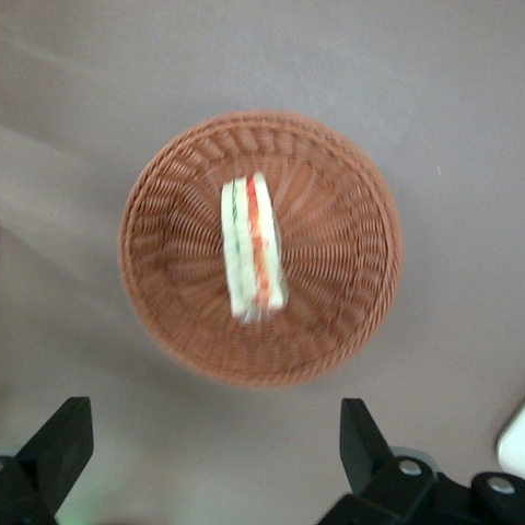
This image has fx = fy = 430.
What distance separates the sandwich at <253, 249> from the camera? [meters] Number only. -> 0.392
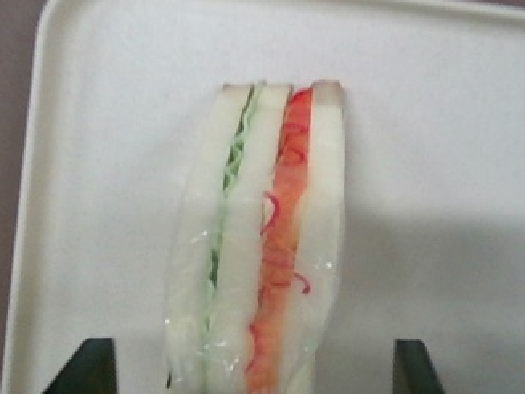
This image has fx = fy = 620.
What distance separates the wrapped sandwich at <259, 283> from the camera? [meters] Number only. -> 0.165
